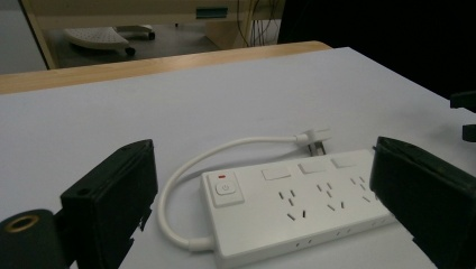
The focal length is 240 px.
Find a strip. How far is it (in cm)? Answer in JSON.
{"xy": [292, 204], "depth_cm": 23.1}
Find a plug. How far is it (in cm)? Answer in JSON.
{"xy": [313, 139], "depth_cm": 29.9}
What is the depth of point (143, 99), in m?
0.360
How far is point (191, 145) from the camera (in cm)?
30.4
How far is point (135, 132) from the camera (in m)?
0.307
